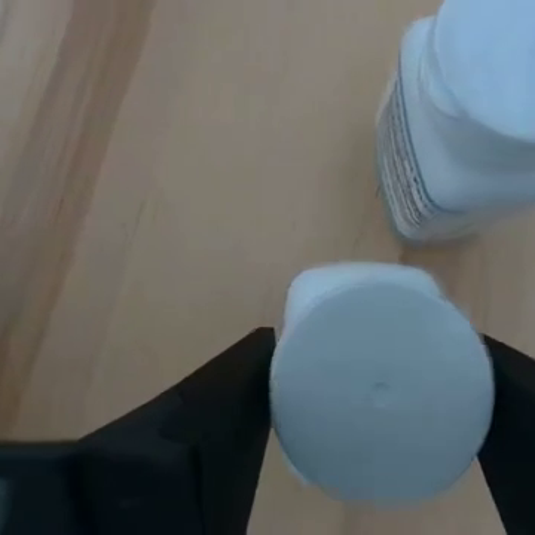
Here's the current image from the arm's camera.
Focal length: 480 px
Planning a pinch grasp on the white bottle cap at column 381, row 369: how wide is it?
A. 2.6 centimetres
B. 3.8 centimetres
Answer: B
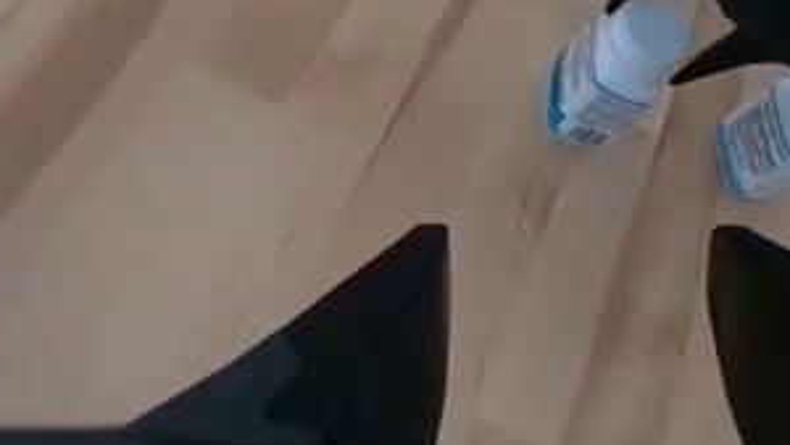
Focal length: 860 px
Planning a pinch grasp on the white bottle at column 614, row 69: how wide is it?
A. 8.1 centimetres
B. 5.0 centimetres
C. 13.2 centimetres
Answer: B
